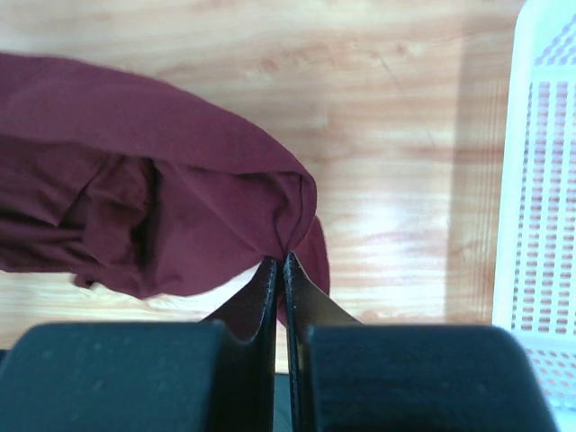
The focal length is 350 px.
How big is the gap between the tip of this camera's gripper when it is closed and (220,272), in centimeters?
10.6

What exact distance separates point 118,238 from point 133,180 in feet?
0.15

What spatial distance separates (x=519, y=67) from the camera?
27.1 centimetres

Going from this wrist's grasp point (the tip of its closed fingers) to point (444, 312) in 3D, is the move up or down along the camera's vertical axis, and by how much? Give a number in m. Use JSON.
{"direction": "down", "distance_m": 0.087}

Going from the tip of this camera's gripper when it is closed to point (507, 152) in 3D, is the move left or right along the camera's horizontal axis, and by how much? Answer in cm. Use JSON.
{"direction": "right", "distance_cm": 17.4}

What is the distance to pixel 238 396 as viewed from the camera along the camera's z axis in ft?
0.15

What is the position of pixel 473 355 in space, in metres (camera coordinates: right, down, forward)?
(0.018, 0.013, 0.032)

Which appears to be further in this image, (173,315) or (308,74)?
(173,315)

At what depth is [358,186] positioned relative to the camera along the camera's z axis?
0.39 m

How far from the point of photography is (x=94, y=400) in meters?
0.03

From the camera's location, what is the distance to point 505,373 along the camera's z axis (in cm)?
3.1

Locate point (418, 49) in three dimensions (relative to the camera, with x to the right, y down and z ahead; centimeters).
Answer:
(14.6, -17.9, 37.4)

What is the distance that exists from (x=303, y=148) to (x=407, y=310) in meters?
0.22

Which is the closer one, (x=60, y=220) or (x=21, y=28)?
(x=60, y=220)

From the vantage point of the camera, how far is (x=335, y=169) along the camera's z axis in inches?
15.51

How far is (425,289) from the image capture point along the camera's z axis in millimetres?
380

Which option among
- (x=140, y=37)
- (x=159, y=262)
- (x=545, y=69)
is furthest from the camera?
(x=140, y=37)

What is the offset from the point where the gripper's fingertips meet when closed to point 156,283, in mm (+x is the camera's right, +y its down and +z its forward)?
(-99, 33, 122)

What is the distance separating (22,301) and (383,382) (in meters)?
0.59

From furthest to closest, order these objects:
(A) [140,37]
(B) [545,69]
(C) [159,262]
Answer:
(A) [140,37]
(B) [545,69]
(C) [159,262]

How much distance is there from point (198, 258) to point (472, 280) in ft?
0.96

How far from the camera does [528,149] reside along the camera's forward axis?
1.159ft

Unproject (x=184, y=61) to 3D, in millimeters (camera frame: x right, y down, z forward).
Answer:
(-122, -186, 423)

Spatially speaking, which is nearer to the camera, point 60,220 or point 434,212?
point 60,220

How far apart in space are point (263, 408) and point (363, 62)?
388 millimetres

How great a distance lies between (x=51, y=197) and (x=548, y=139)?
460 mm

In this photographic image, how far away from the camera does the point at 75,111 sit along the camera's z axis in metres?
0.24
